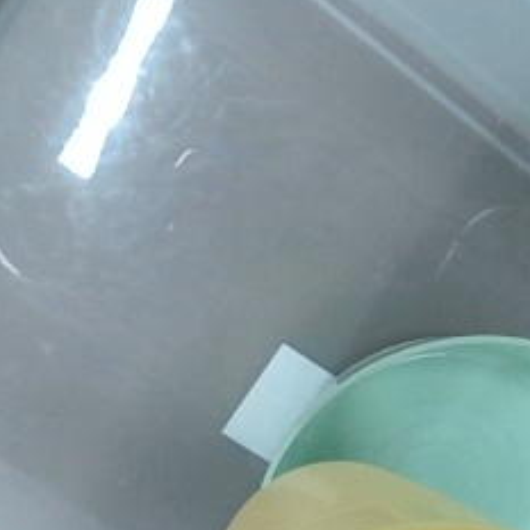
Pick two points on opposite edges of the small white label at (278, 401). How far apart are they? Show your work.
Real span: about 3.5 cm
Opposite edges: (246, 447), (308, 360)
Span in pixels = sqrt((308 - 246)^2 + (447 - 360)^2) = 107 px
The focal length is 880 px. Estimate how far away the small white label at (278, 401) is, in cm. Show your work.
Depth = focal length * real span / span in pixels = 880 * 3.5 / 107 = 28.8 cm
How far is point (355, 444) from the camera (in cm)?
28.1
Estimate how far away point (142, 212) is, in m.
0.267
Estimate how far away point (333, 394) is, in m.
0.262
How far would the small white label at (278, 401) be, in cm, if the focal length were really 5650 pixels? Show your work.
Depth = focal length * real span / span in pixels = 5650 * 3.5 / 107 = 184.8 cm
